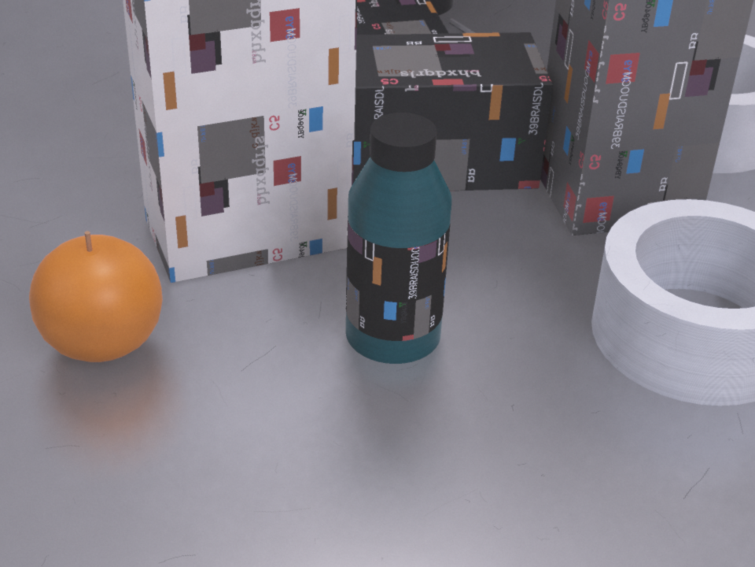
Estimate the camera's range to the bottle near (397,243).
55.8 cm
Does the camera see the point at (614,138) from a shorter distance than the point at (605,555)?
Nope
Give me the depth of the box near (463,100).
68.8 cm
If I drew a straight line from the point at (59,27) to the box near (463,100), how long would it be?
34.6 cm
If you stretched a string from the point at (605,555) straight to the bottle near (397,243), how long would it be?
16.5 cm
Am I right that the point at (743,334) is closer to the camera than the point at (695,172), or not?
Yep
